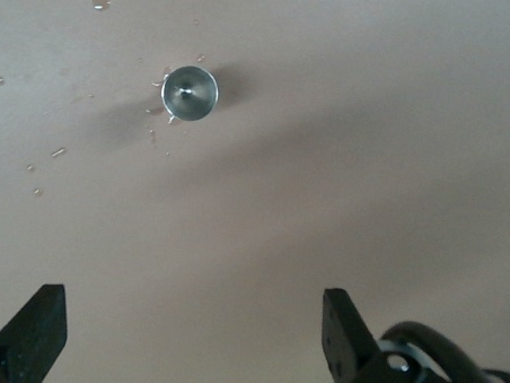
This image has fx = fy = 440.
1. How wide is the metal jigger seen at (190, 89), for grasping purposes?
4.9cm
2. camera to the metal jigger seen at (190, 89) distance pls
37.9cm
